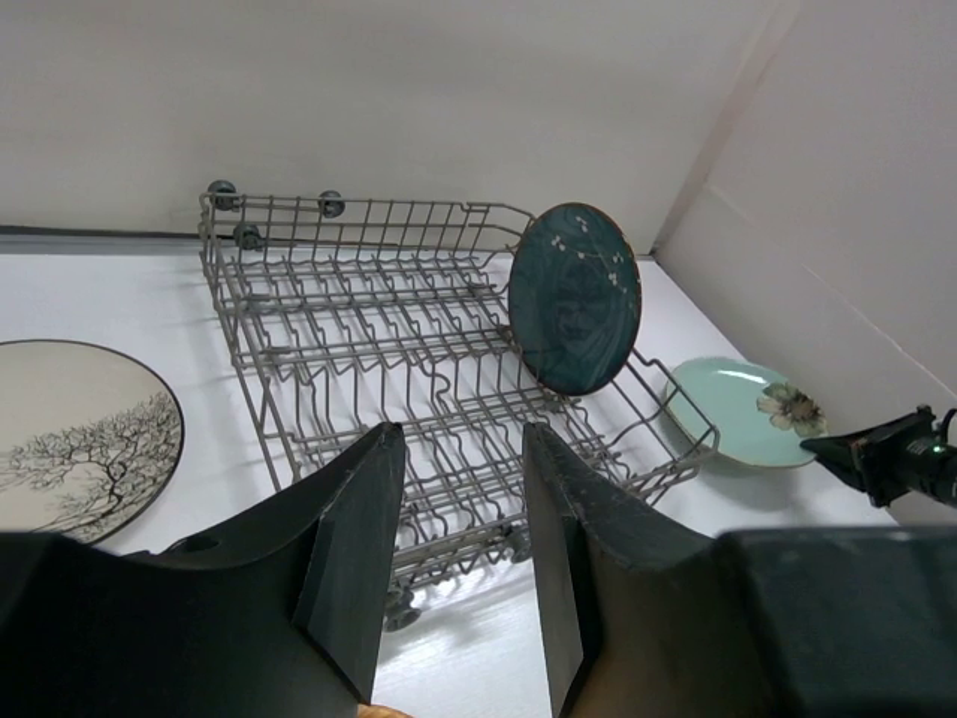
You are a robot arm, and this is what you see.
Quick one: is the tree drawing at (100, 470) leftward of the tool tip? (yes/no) yes
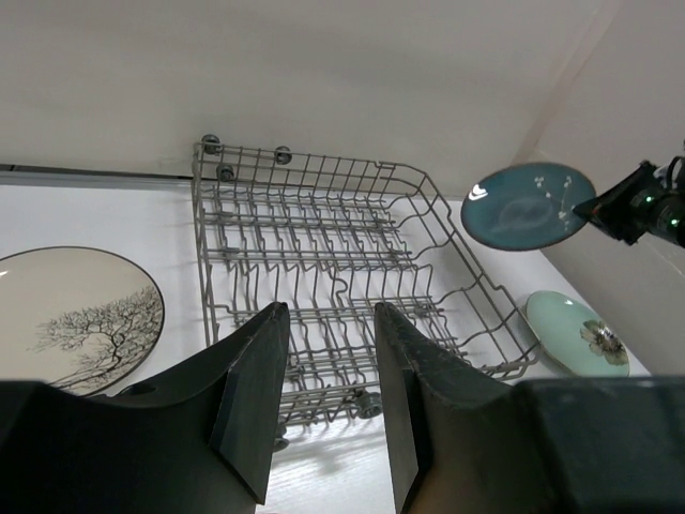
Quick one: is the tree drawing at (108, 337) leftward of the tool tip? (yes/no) yes
